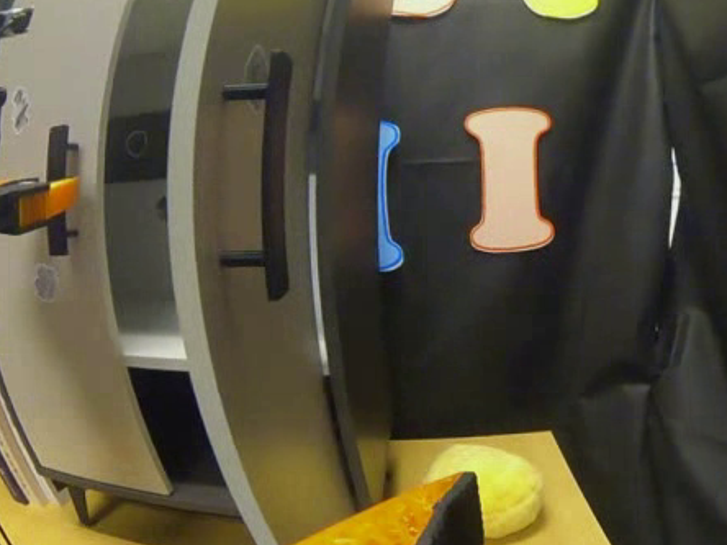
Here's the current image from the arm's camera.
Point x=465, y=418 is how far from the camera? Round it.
1.08 metres
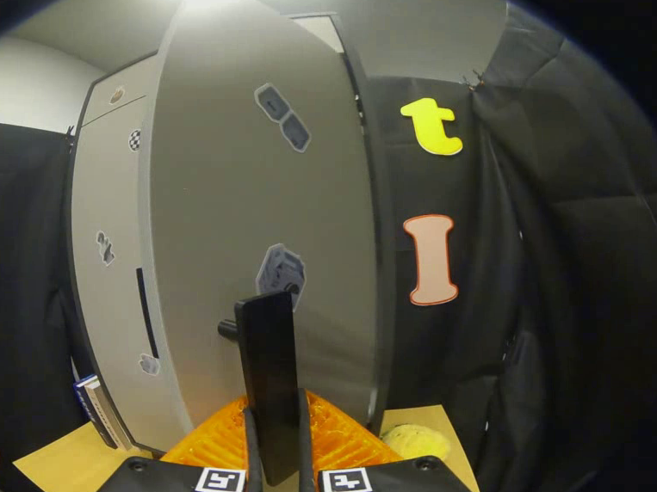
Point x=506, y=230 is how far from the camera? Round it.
0.64 metres
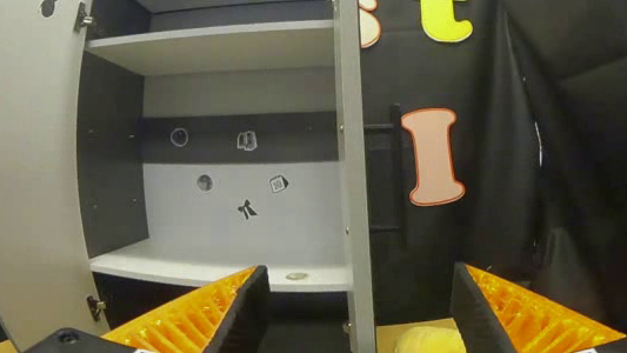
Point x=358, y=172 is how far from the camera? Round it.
0.28 metres
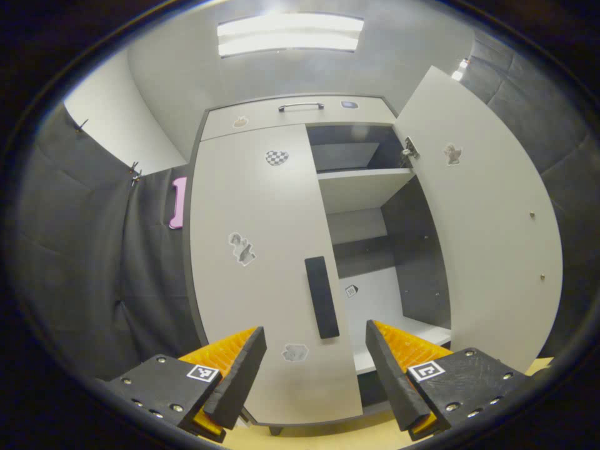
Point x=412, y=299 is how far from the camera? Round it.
0.48 metres
